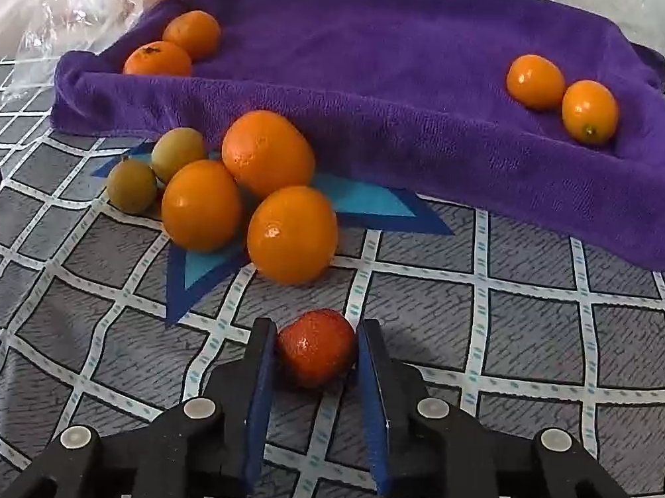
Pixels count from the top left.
Question: Edge to edge, how wide is the red fruit? Roughly is fine. Reply in plain English.
Answer: The red fruit is roughly 0.02 m across.

Question: What's the straight distance from the purple towel seen at x=387, y=68 over to the red fruit seen at x=316, y=345? Roughly is fine. Reply in plain English.
Answer: A straight line from the purple towel seen at x=387, y=68 to the red fruit seen at x=316, y=345 would be 0.18 m long.

Question: The red fruit or the purple towel: which one is nearer the camera? Reply in plain English.
Answer: In this photo, of the red fruit and the purple towel, the one closer to the camera is the red fruit.

